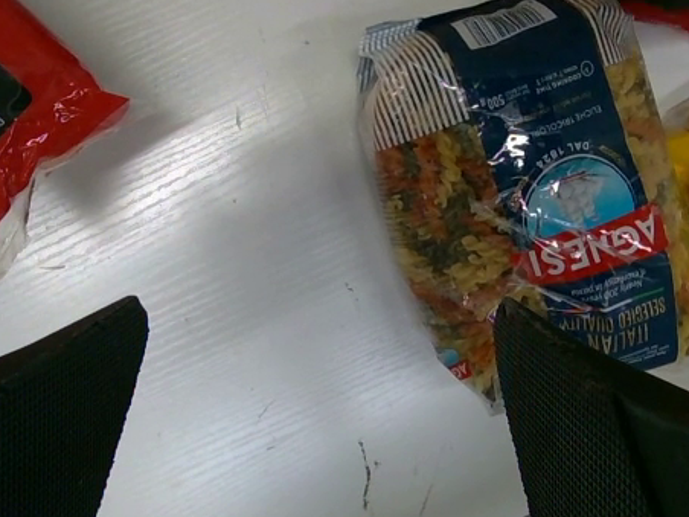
Counting pixel columns from the left edge, does the blue label at pixel (589, 231) come after the middle column?
Yes.
Suppose someone pokes the blue label at pixel (589, 231) so it slides right in the picture; does it go away from the centre or toward the centre of the frame?
Away from the centre.
